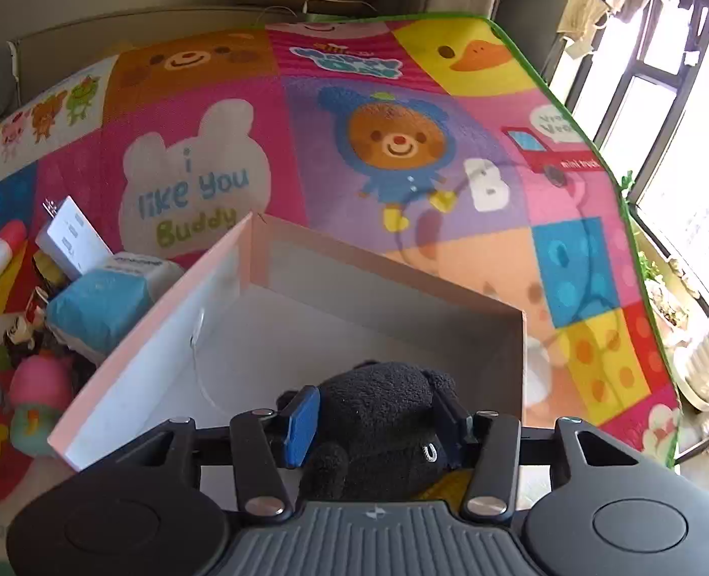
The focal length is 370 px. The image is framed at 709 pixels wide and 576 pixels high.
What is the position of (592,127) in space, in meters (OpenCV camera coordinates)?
(1.912, -1.342, 2.431)

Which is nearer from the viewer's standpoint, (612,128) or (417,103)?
(417,103)

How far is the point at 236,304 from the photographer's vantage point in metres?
0.27

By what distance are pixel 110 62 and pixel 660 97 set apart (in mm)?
2805

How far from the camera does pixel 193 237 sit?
29.8 cm

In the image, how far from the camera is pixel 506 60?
413 millimetres

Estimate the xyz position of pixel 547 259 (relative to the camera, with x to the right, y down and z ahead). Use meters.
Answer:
(0.179, -0.028, 0.318)

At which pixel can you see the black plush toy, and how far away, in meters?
[380, 411], 0.132 meters

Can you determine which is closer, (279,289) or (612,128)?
(279,289)

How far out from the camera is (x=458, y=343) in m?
0.25

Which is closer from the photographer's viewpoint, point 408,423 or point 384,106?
point 408,423

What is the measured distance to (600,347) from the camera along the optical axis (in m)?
0.30

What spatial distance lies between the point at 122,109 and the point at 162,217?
0.14 meters

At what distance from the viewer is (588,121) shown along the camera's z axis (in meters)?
2.47

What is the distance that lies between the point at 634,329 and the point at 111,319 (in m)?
0.45

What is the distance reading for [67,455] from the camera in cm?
10.8

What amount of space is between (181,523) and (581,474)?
0.07 metres

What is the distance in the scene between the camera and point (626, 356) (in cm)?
30.2
